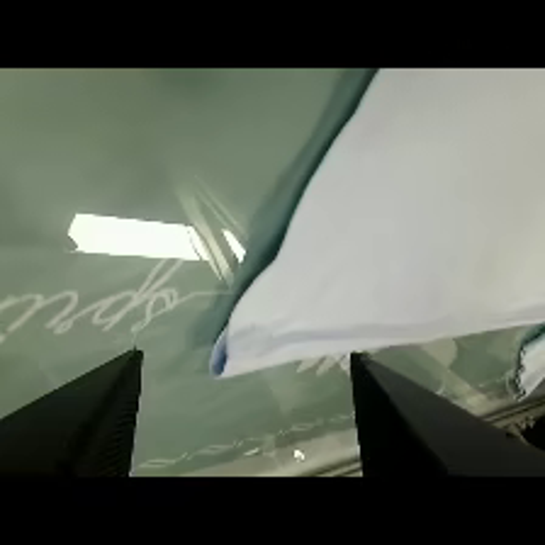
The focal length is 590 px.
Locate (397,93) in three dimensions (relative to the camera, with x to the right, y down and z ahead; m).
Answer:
(0.050, -0.065, 0.203)

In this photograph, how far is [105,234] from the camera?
0.179 metres

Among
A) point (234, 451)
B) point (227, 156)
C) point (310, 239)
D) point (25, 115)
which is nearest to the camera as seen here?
point (25, 115)

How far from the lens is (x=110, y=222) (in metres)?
0.176

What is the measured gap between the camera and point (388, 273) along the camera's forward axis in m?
0.285

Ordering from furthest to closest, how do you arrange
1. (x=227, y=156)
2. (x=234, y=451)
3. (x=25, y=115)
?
1. (x=234, y=451)
2. (x=227, y=156)
3. (x=25, y=115)

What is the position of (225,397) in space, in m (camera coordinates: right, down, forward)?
(-0.014, 0.057, 0.286)

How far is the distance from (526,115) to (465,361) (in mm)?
238

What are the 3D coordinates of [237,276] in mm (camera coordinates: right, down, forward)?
(-6, -2, 227)

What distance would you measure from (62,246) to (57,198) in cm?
1.8

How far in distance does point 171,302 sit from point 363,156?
0.294ft

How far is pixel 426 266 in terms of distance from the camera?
0.302 meters

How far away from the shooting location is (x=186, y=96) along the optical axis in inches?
6.37

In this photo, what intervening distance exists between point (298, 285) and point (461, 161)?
8.8 cm

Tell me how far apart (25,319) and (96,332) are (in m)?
0.028

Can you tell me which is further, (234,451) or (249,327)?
(234,451)

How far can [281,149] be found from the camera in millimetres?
193

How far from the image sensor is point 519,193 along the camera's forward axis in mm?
300

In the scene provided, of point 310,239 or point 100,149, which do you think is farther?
point 310,239

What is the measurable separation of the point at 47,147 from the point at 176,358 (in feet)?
0.381

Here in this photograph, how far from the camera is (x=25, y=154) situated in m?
0.149

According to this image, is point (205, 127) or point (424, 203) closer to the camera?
point (205, 127)

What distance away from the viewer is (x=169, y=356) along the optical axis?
0.785 ft
